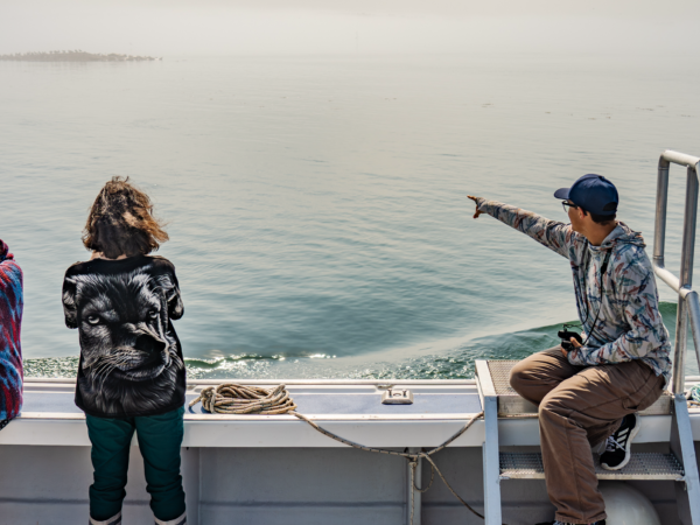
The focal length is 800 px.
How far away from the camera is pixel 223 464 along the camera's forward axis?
3298mm

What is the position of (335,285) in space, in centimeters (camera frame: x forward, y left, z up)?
(1186, 22, -34)

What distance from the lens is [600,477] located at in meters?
2.68

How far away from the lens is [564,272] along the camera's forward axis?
12.4m

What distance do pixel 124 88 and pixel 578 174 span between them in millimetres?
42994

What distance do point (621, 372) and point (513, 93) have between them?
51.0 metres

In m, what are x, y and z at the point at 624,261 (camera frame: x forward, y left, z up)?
(2.52, -0.88, 0.00)

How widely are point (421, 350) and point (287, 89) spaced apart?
45.5m

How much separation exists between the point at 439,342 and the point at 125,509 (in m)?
6.05

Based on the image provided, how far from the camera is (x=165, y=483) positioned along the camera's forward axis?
2.76 meters

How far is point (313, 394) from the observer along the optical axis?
335cm

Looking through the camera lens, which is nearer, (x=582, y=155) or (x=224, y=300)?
(x=224, y=300)

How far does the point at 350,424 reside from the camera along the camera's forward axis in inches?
116

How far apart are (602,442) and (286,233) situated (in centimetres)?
1272

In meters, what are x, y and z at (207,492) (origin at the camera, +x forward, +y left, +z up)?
(3.30, 0.59, -0.95)

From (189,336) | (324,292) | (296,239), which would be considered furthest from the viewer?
(296,239)

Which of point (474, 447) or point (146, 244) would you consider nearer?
point (146, 244)

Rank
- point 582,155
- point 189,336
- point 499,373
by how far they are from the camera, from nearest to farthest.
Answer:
point 499,373
point 189,336
point 582,155

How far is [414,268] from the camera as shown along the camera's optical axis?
491 inches

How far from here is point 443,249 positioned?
1375cm

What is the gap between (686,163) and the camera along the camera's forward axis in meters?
2.58

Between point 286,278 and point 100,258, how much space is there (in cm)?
944

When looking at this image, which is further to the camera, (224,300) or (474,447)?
(224,300)
